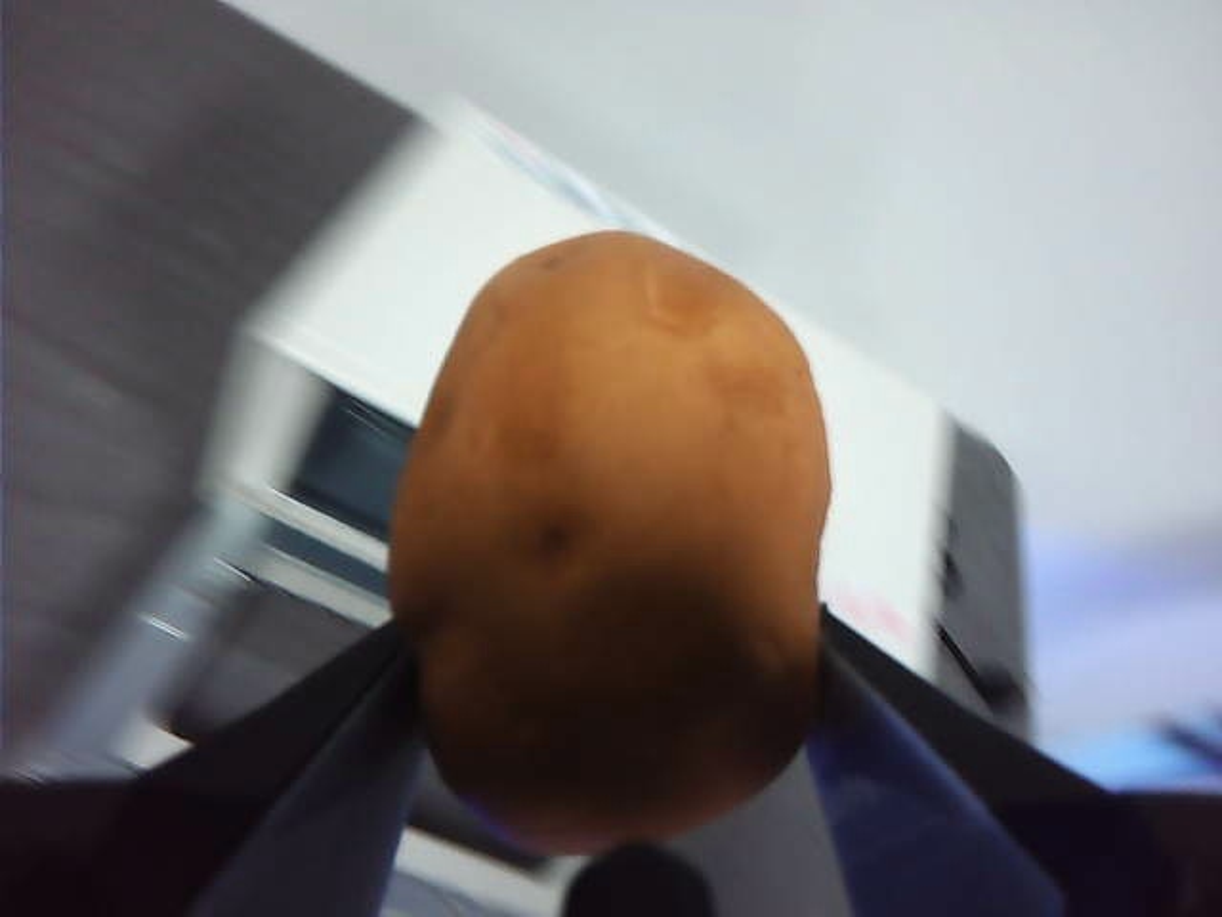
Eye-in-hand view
### More than 3 centimeters wide: is that true of the orange-brown potato?
A. Yes
B. No
A.

### Give me a length estimate for the orange-brown potato.
A. 13.9 centimeters
B. 4.4 centimeters
C. 7.8 centimeters
C.

### Depth to the orange-brown potato, please.
A. 4.3 centimeters
B. 13.7 centimeters
C. 6.4 centimeters
D. 9.3 centimeters
D.

